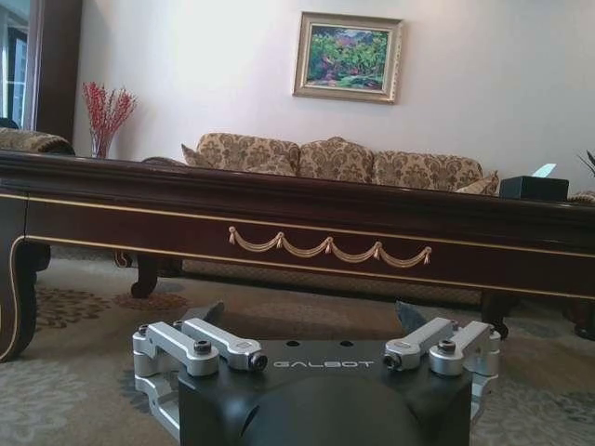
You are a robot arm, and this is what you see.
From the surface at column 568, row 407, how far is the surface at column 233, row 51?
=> 9.8 ft
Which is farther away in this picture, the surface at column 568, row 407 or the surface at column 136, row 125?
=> the surface at column 136, row 125
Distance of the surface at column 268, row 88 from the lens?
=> 9.5 ft
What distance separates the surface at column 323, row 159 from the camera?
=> 8.5 ft
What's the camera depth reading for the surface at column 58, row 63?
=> 9.0 ft
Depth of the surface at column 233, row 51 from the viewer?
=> 9.5 ft
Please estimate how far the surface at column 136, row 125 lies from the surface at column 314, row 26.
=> 5.4 ft
